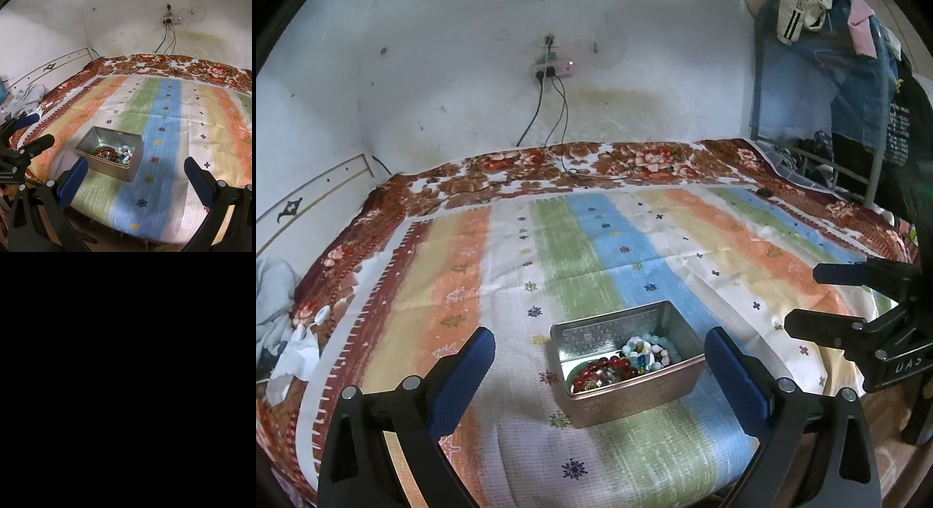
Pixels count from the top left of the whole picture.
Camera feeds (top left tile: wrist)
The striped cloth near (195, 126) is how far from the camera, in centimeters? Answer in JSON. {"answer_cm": 35.4}
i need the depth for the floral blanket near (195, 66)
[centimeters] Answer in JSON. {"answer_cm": 76.4}
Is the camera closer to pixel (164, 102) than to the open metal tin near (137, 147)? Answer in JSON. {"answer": false}
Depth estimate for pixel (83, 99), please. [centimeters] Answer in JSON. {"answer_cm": 60.8}
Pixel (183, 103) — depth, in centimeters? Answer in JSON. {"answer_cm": 45.2}
